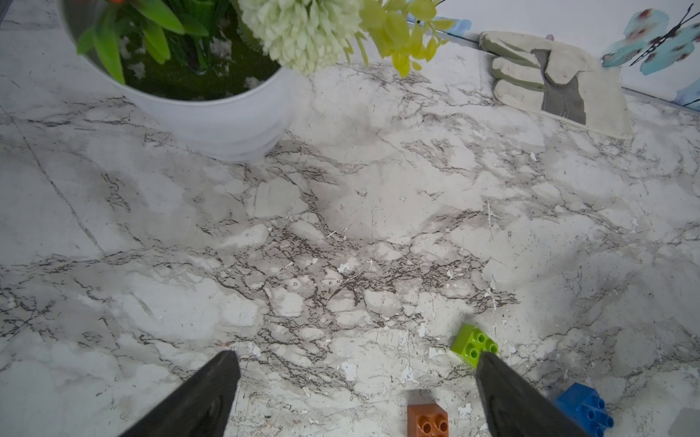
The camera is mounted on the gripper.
Question: Need the left-right offset of the white flower pot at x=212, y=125 wrt the fingertips.
Options: 87mm left | 87mm right
Answer: 87mm left

Question: Guess how far the white flower pot is from the lens.
Options: 94mm | 152mm
Answer: 152mm

Question: Give the along-axis distance from the fingertip plane to the green brick.
Options: 103mm | 25mm | 208mm | 51mm
Answer: 103mm

Question: Looking at the wrist camera feed, what's the up/down separation between the white flower pot and the gripper's pointing line?
Options: 70mm up | 70mm down
Answer: 70mm up

